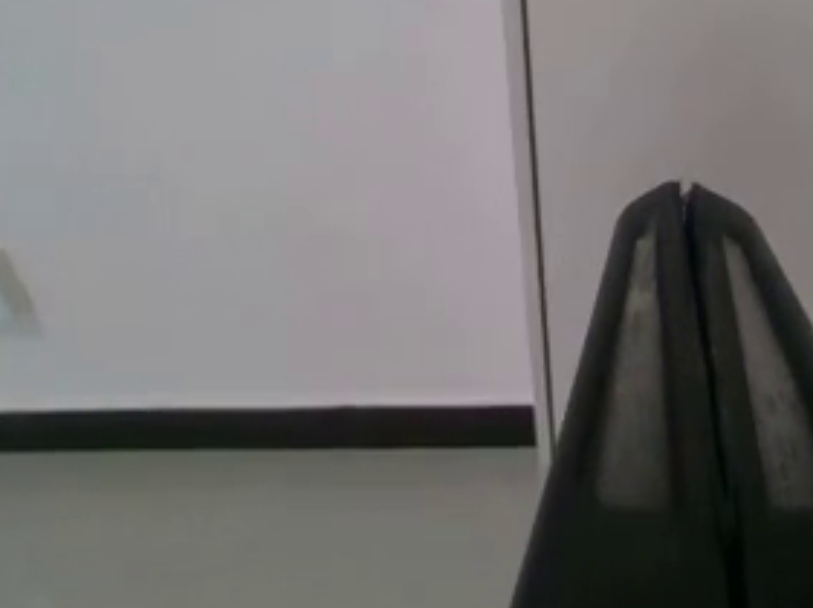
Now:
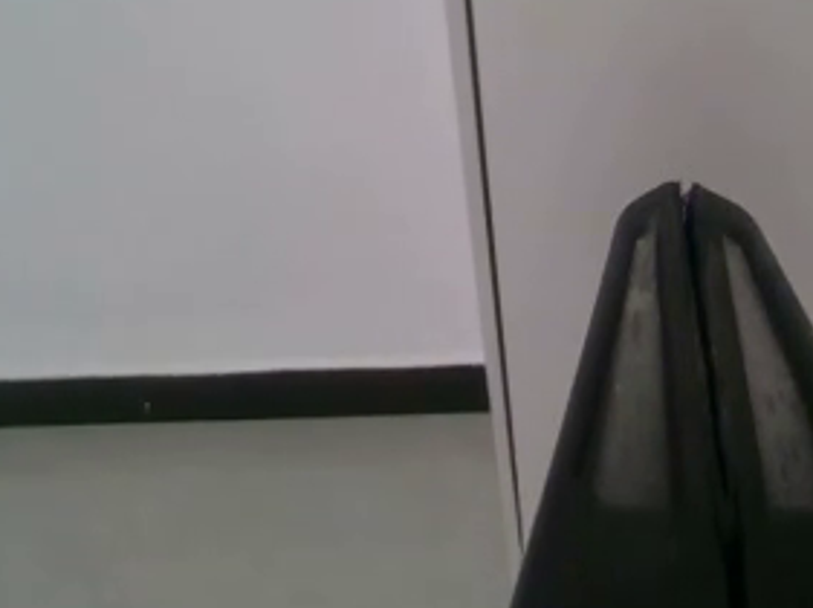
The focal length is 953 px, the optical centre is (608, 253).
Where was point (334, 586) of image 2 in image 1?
[390, 607]
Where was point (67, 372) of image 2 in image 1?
[153, 403]
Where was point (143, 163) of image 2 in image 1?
[231, 227]
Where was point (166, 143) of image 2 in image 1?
[252, 210]
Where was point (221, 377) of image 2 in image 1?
[290, 412]
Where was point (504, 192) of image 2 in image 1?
[559, 296]
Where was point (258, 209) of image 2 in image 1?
[331, 268]
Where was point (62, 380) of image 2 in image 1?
[148, 411]
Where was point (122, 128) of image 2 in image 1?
[215, 198]
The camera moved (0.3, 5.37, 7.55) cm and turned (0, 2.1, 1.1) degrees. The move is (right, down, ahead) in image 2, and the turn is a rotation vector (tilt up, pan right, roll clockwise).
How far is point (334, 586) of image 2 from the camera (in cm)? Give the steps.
Match in image 1: (390, 607)
Lens distortion: small
Without the rotation = (390, 607) rotated by (0, -2.1, -1.1) degrees = (360, 615)
Shift in y = 615 − 586 = 29 px
Pixels from centre = 615 − 253 = 362 px
Depth = (focal length × move down − pixels from centre × move ahead) / shift = (953 × 5.37 − 362 × 7.55) / 29 = (5117.61 − 2733.1) / 29 = 2384.51 / 29 = 82.2 cm
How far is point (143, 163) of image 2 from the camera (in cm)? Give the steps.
Match in image 1: (231, 227)
Lens distortion: small
Without the rotation = (231, 227) rotated by (0, -2.1, -1.1) degrees = (190, 234)
Shift in y = 234 − 163 = 71 px
Pixels from centre = 234 − 253 = -19 px
Depth = (focal length × move down − pixels from centre × move ahead) / shift = (953 × 5.37 − (-19) × 7.55) / 71 = (5117.61 − (-143.45)) / 71 = 5261.06 / 71 = 74.1 cm
